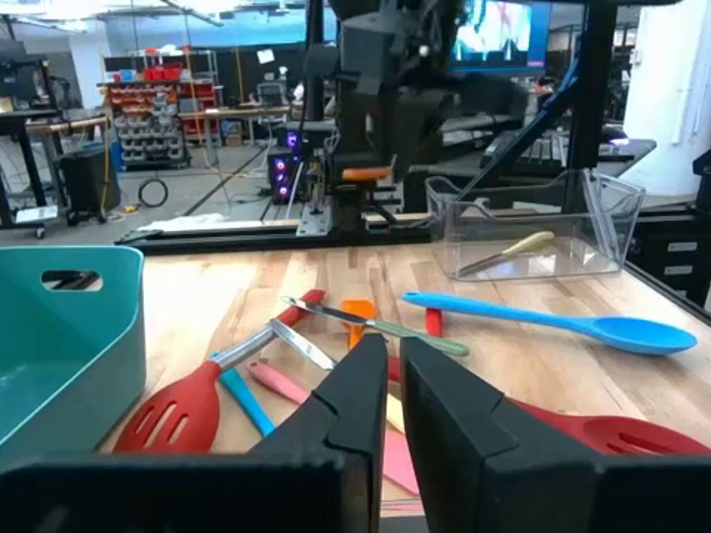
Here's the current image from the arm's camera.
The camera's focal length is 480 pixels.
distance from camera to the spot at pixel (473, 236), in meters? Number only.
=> 0.634
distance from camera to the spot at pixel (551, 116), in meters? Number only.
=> 0.766
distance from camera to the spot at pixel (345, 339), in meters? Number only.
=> 0.508
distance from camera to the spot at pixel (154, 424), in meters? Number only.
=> 0.350
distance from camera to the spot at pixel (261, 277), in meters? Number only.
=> 0.666
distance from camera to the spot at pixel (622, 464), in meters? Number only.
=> 0.035
